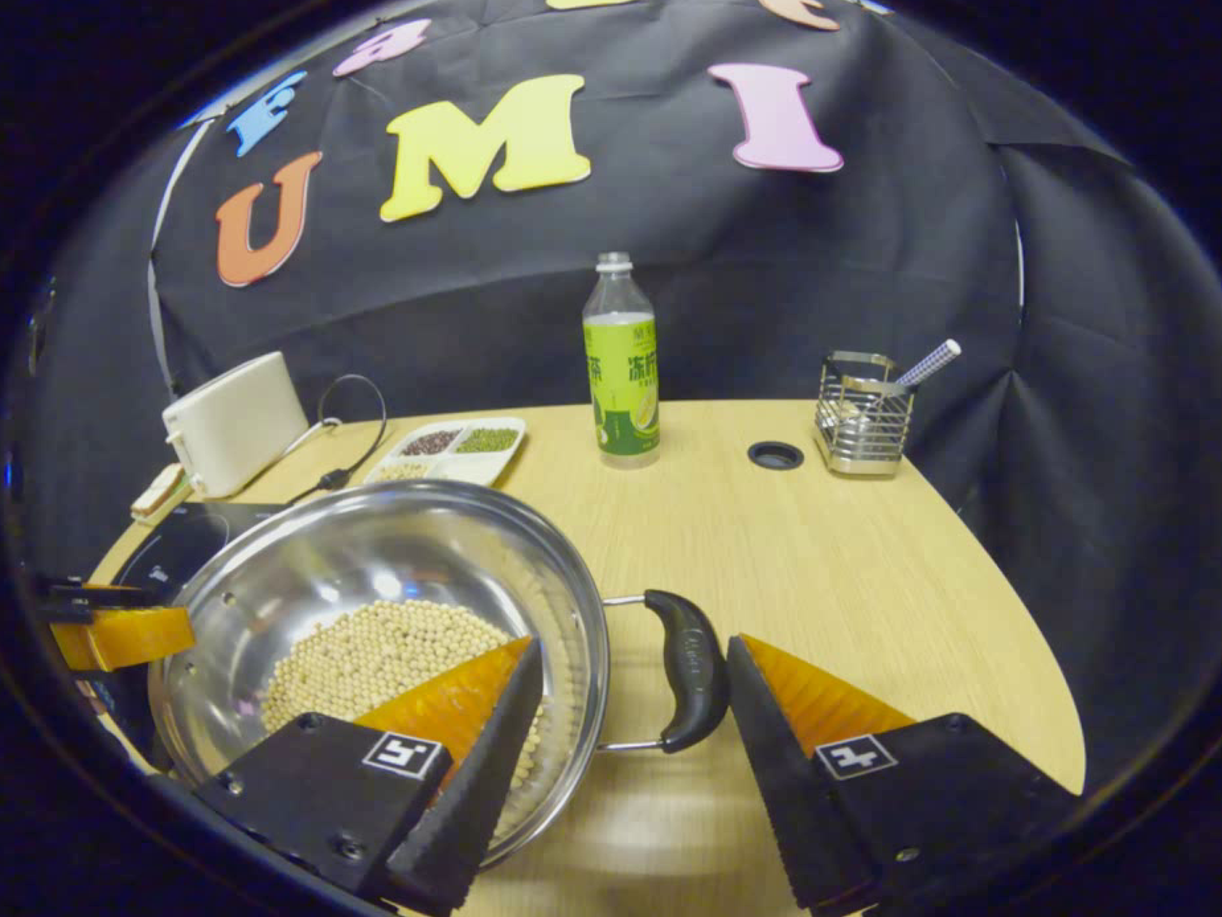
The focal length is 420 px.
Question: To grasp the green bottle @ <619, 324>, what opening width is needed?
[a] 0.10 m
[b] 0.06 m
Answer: [b] 0.06 m

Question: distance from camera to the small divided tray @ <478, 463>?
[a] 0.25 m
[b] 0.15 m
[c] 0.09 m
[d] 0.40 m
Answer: [d] 0.40 m

